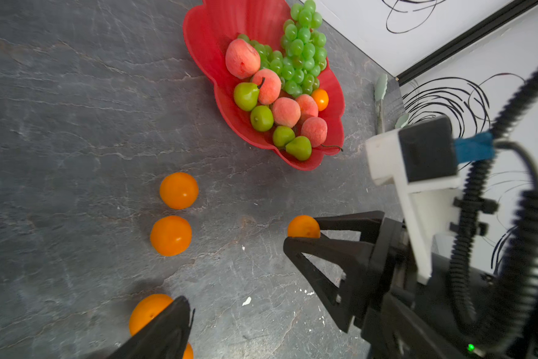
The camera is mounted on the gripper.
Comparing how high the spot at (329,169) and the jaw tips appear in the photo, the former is higher.
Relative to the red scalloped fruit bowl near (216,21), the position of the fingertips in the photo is lower.
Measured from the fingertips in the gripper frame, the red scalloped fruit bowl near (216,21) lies 8.4 cm to the left, 14.2 cm up and 24.1 cm forward.
